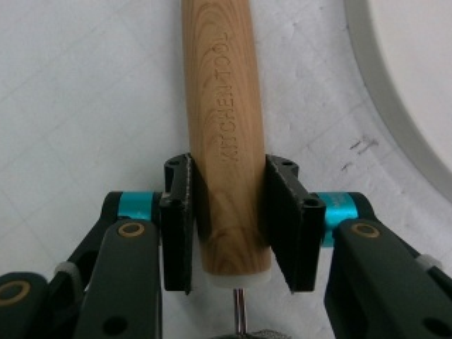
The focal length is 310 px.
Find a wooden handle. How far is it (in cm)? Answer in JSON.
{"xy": [219, 58], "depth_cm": 9.9}
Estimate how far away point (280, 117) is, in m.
0.107
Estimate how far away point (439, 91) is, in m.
0.093
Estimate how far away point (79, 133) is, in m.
0.110
